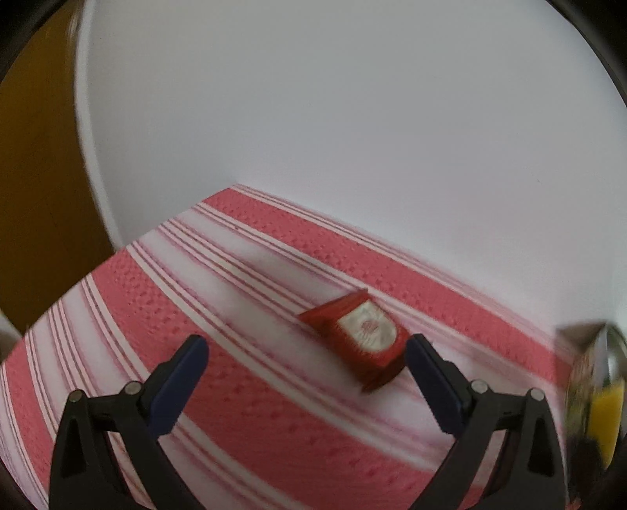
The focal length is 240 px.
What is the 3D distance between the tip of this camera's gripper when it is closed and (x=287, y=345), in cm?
4.0

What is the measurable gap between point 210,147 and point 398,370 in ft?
1.257

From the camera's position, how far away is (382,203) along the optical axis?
0.817ft

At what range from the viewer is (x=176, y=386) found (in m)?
0.072

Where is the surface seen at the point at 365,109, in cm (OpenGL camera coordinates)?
(5.6, 15.3, -19.6)

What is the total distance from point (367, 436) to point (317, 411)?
36 millimetres

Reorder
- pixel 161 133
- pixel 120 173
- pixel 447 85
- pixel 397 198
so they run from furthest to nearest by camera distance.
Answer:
pixel 120 173 → pixel 161 133 → pixel 397 198 → pixel 447 85

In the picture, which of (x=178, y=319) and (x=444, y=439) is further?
(x=178, y=319)

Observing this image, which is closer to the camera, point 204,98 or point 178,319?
point 178,319

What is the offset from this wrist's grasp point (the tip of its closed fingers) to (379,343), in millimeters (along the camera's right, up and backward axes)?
(43, -12, -8)

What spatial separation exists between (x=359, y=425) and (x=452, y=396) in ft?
0.275

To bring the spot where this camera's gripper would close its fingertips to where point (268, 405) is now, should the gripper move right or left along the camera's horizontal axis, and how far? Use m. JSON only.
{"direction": "left", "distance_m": 0.024}

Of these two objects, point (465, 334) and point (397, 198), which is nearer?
point (465, 334)

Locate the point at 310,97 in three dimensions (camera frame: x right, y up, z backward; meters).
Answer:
(0.002, 0.181, -0.213)

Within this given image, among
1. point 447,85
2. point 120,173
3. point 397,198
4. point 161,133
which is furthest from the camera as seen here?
point 120,173

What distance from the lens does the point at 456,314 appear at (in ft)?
0.638

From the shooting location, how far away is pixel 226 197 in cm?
30.6

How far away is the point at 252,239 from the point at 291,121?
145 mm

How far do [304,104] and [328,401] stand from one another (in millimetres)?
277

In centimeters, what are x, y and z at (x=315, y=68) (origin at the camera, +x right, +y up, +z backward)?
(0.7, 20.5, -18.8)

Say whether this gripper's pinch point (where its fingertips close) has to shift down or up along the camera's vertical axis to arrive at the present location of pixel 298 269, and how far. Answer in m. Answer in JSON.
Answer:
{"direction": "up", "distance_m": 0.032}

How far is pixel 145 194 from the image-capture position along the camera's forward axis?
0.549m

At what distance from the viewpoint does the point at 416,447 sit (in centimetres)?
11.0

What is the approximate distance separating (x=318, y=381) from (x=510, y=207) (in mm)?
233

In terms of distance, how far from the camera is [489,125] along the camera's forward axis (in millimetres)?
140

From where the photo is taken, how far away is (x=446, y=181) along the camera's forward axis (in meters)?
0.196

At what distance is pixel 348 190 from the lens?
262 millimetres
